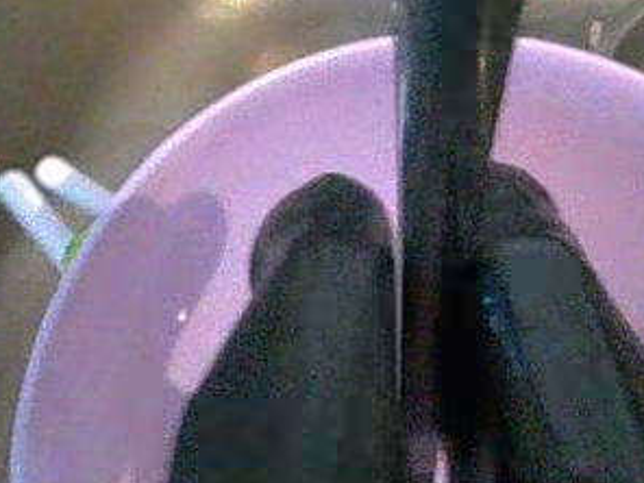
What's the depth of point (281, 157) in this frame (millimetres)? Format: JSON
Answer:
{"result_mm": 147}
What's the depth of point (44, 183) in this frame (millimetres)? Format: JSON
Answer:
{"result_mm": 269}
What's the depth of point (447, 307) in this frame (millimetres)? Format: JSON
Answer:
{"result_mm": 78}
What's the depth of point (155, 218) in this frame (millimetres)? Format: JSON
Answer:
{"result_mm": 141}
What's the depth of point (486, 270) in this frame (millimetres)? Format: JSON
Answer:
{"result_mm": 74}
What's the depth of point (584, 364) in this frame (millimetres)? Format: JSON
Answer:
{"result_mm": 65}
